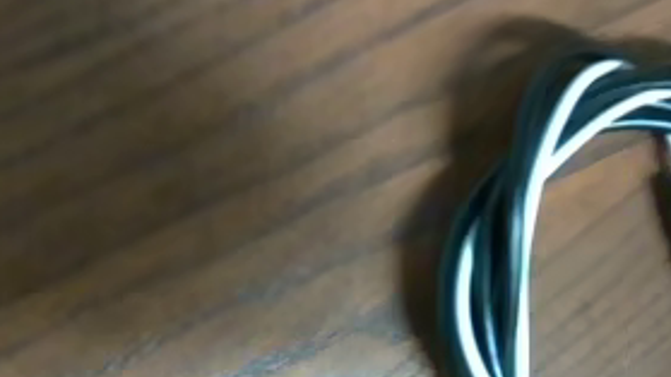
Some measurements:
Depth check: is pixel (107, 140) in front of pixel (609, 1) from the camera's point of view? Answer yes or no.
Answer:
Yes.
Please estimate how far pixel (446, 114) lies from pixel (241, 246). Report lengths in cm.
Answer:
Approx. 5.5 cm.
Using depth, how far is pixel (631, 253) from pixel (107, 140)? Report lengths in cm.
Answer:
Approx. 12.4 cm.
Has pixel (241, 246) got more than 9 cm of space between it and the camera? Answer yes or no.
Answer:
Yes.
